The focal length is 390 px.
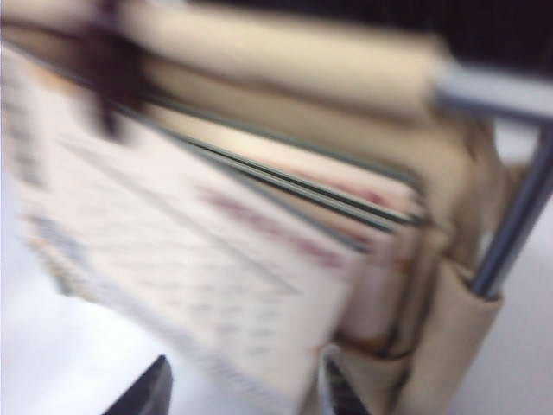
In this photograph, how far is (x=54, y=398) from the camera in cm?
19.4

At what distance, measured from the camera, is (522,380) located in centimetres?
15.5

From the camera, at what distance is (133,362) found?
0.19 m

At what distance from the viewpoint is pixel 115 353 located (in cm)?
19.9

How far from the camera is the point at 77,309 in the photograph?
0.716ft

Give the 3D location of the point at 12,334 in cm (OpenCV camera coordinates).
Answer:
(-15.0, 7.1, 21.9)

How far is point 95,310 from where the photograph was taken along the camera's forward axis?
215mm

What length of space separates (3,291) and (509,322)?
272 millimetres

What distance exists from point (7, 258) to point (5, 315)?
0.134ft

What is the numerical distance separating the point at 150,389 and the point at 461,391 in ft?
0.42

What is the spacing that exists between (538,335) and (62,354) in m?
0.23

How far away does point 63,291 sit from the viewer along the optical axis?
0.22 m

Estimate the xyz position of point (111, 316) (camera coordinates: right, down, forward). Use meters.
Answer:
(-0.091, 0.059, 0.211)

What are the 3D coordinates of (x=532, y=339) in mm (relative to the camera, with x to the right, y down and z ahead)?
(103, 55, 162)

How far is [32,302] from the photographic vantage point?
0.23 metres

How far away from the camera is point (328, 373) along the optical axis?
90mm

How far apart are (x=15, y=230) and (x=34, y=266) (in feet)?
0.13
